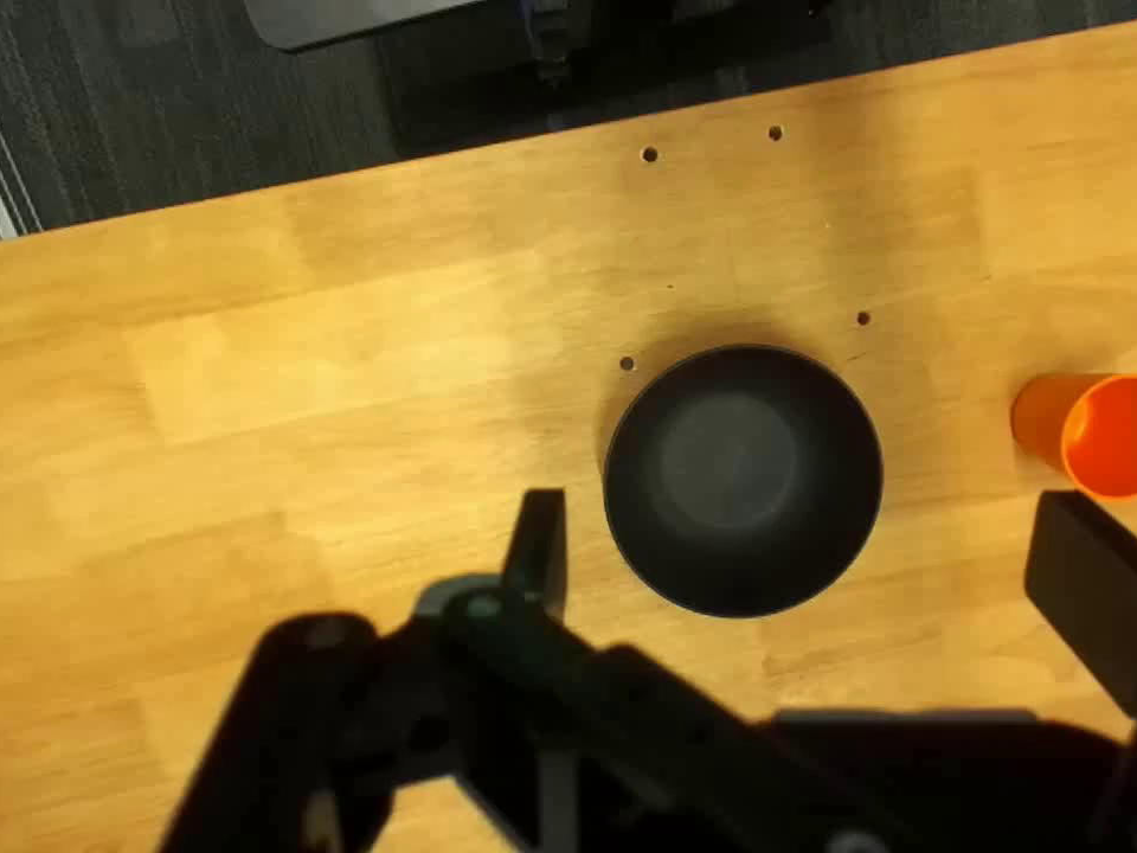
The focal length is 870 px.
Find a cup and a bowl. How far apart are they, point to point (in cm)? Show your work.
Cup: pixel (1112, 435), depth ≈ 58.2 cm
Bowl: pixel (743, 482), depth ≈ 59.1 cm
Offset across the image ≈ 24.8 cm
Depth offset = 59.1 - 58.2 = 0.9 cm
Straight-line distance = √(offset across the image² + depth offset²) = √(24.8² + 0.9²) = 24.8 cm
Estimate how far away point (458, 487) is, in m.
0.582
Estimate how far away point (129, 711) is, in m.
0.595
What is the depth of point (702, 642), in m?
0.616
